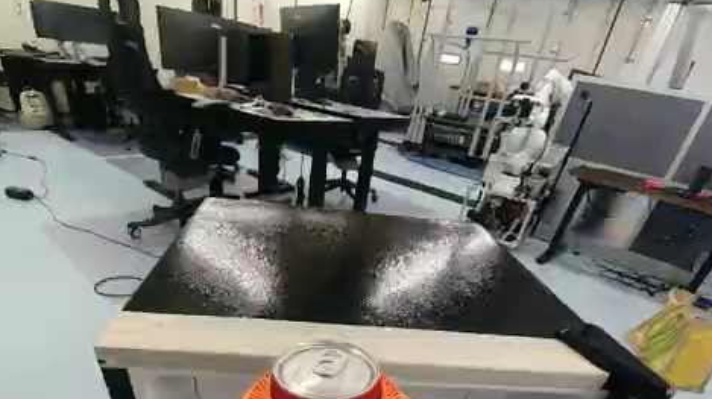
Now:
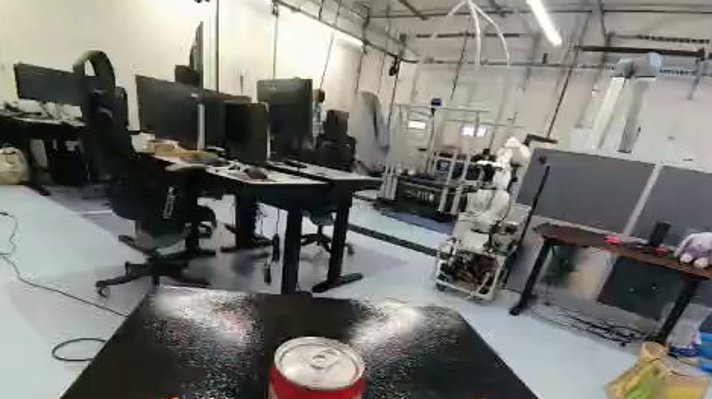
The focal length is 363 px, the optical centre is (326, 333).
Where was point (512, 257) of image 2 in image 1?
[543, 202]
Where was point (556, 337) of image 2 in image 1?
[582, 285]
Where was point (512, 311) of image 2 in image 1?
[538, 260]
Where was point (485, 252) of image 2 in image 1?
[515, 197]
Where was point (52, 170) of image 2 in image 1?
[73, 114]
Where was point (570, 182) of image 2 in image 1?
[612, 120]
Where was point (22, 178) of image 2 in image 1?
[45, 122]
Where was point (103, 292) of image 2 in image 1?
[135, 233]
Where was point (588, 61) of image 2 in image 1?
out of view
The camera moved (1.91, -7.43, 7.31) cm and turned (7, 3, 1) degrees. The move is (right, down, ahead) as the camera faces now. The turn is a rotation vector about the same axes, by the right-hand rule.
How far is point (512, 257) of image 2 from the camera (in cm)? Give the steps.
Same point in image 1: (543, 202)
Lens distortion: small
With the camera's turn undone = (543, 202) rotated by (-7, -3, -1) degrees = (509, 250)
Parallax in y = 250 - 257 = -7 px, too small to triangulate
Depth by eye ≈ 306.1 cm
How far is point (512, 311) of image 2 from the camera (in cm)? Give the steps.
Same point in image 1: (538, 260)
Lens distortion: small
With the camera's turn undone = (538, 260) rotated by (-7, -3, -1) degrees = (509, 303)
Parallax in y = 303 - 311 = -8 px, too small to triangulate
Depth by eye ≈ 287.6 cm
